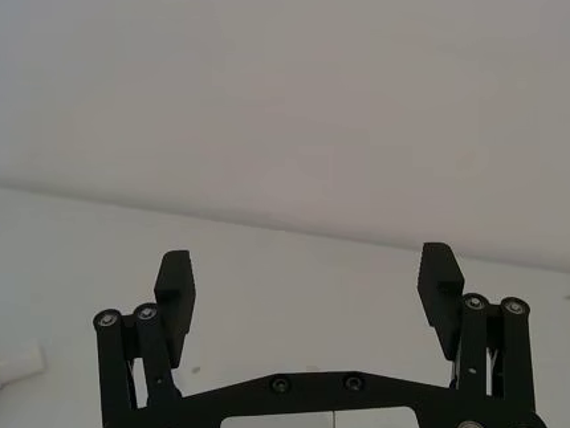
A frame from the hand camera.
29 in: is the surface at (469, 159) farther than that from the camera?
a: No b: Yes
a
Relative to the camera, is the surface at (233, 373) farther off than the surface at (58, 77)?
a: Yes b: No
b
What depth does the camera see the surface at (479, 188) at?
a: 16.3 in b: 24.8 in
a
